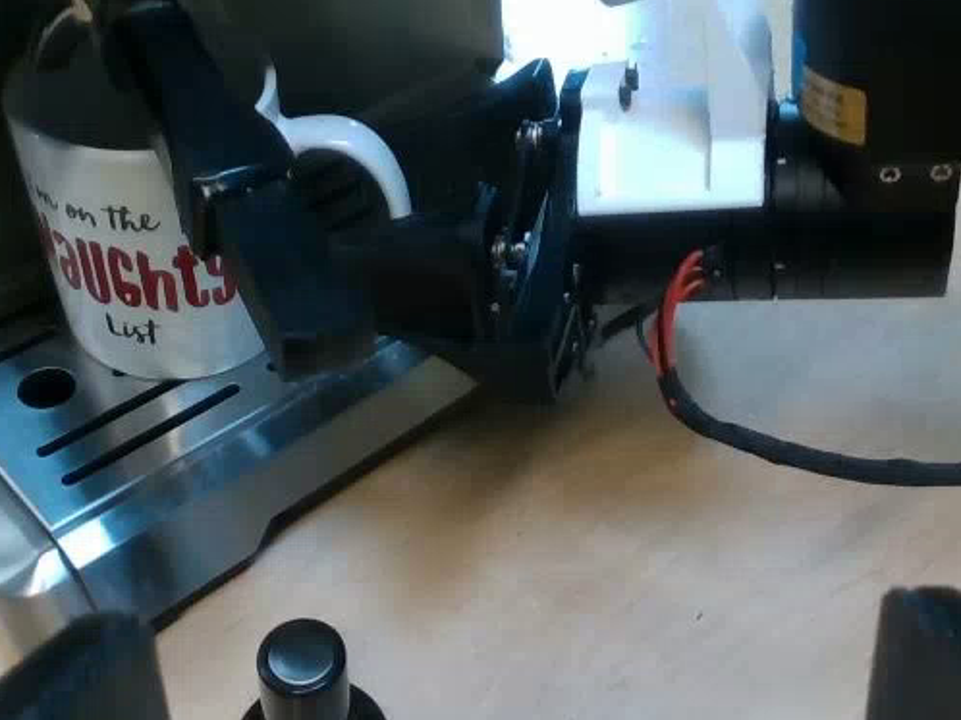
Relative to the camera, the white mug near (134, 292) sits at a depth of 36.6 centimeters.
